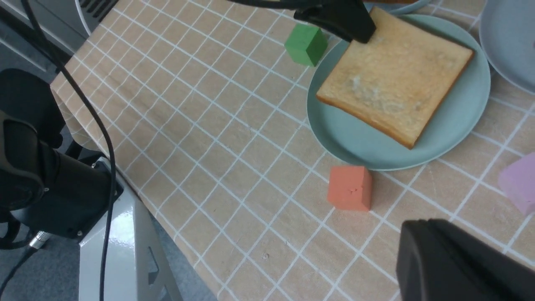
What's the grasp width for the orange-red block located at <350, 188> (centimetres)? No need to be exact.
about 4 cm
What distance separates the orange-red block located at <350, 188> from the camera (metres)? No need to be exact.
about 0.36 m
